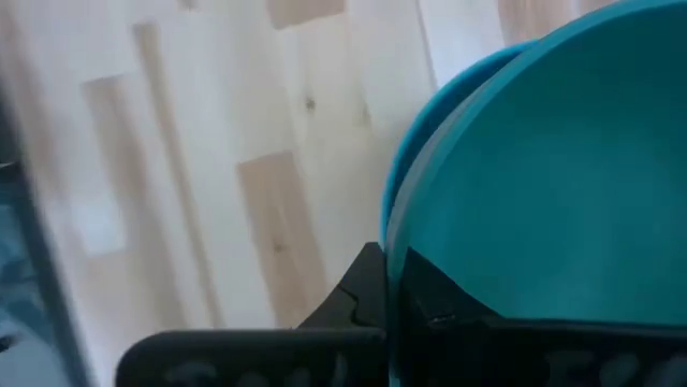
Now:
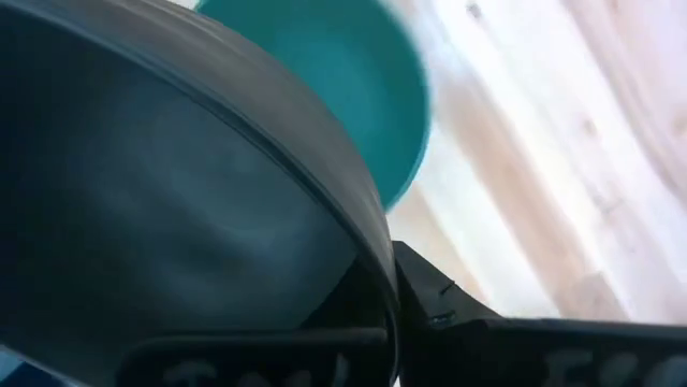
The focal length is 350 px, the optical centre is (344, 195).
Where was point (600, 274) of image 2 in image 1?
out of view
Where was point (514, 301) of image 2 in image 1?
out of view
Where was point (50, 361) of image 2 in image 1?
out of view
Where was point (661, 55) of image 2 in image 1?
out of view
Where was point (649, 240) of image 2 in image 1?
out of view
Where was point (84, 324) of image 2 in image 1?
out of view
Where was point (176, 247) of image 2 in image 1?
out of view
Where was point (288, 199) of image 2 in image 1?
out of view
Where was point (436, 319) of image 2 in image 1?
on the gripper
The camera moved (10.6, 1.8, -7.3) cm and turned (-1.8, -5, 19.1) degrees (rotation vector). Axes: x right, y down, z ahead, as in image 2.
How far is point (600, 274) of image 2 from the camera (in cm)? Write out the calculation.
Match in image 1: out of view, so can't triangulate
Depth ≈ 27.2 cm
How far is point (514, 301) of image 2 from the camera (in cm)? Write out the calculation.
Match in image 1: out of view, so can't triangulate
Depth ≈ 28.3 cm
